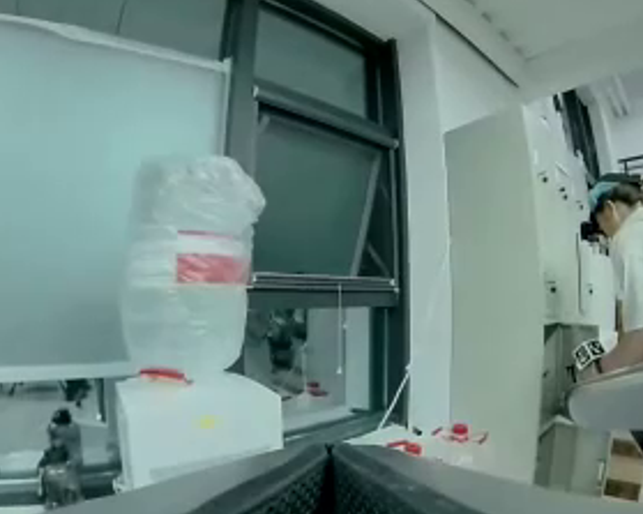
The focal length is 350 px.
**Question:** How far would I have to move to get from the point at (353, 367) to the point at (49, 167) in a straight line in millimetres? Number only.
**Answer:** 1850

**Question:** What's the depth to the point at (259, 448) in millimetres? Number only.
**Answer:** 656

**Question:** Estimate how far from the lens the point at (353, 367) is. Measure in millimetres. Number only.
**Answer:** 2074

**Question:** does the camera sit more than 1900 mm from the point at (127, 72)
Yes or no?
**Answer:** no

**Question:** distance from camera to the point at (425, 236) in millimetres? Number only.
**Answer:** 1785

